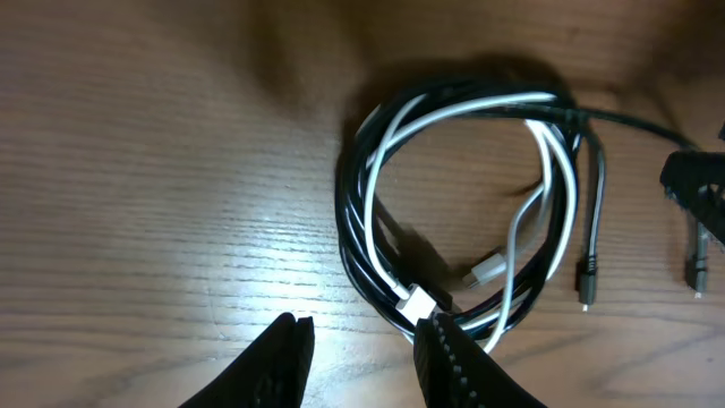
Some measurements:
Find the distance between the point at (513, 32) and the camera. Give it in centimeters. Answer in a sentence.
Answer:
The point at (513, 32) lies at roughly 15.3cm from the camera.
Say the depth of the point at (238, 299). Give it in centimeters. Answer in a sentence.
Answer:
Along the camera's viewing axis, the point at (238, 299) is 17.3cm out.
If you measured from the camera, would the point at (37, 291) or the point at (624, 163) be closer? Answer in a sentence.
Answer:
Comparing the point at (37, 291) and the point at (624, 163), the smaller distance from the camera belongs to the point at (37, 291).
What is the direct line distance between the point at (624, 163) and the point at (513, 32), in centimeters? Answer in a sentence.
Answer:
The distance separating the point at (624, 163) and the point at (513, 32) is roughly 9.5cm.
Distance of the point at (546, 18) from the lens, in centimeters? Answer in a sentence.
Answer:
The camera's distance to the point at (546, 18) comes out to 15.4cm.
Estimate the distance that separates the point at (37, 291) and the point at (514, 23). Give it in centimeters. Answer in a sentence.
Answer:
Taking depth into account, the point at (37, 291) and the point at (514, 23) are 23.0cm apart.
